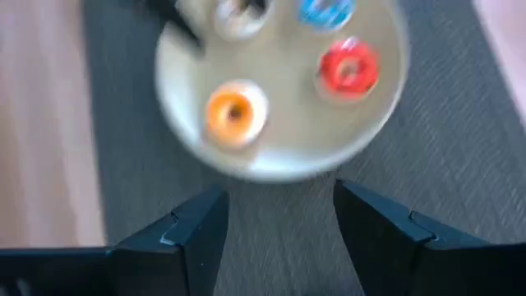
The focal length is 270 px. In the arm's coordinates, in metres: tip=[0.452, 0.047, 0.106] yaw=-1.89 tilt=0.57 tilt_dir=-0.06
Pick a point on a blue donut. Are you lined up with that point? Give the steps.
Blue donut: at (327, 17)
Going straight down, the gripper lands at: (296, 196)
Error right in the image ≈ 0.029 m
Error up in the image ≈ 0.139 m
Image right, in the arm's axes = (cos(yaw), sin(yaw)) = (cos(-1.89), sin(-1.89)) = (-0.314, -0.949)
Image up, in the arm's axes = (-sin(yaw), cos(yaw)) = (0.949, -0.314)
Move = error right × image right + error up × image up = 0.029 × (-0.314, -0.949) + 0.139 × (0.949, -0.314) = (0.123, -0.071) m
Goal = tip + move = (0.452, 0.047) + (0.123, -0.071) = (0.575, -0.024) m
Length of the move = √(0.123² + (-0.071)²) = 0.142 m
Lined up (within 0.02 m)? 0.142 ≥ 0.02, so no
